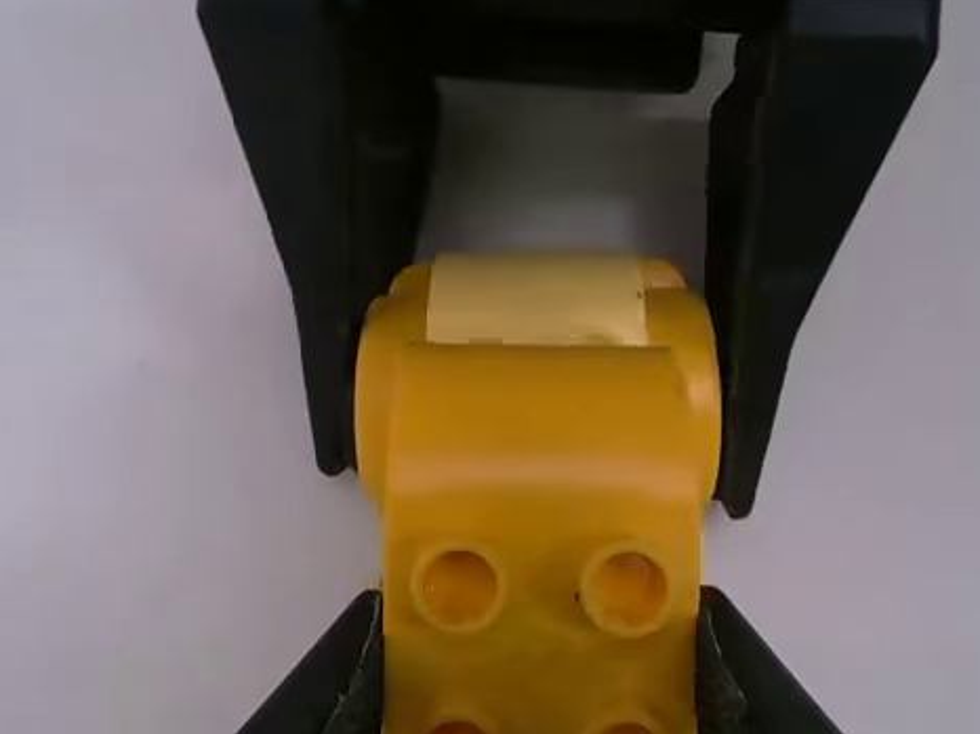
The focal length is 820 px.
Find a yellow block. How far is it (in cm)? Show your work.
Location: (541, 474)
Edges: (385, 548), (699, 548)
Size in pixels = 699 - 385 = 314 px
Actual size ≈ 3.2 cm
Distance from the camera = focal length × actual size / size in pixels = 820 × 3.2 / 314 = 8.4 cm
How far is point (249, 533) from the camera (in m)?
0.151
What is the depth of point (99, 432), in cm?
15.6
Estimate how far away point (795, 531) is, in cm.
15.2
